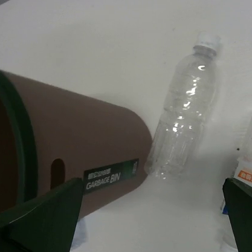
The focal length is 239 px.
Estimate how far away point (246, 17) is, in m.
0.324
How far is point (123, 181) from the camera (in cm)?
31.7
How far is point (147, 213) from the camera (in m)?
0.408
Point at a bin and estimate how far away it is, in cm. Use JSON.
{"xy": [50, 151], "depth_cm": 19.1}
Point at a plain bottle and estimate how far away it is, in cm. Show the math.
Position in the image: (186, 118)
Endpoints: (167, 174), (208, 39)
Apparent size = √((208 − 167)² + (174 − 39)²) = 141 px
True size ≈ 20.3 cm
Depth = focal length × true size ÷ apparent size = 239 × 20.3 ÷ 141 = 34.4 cm
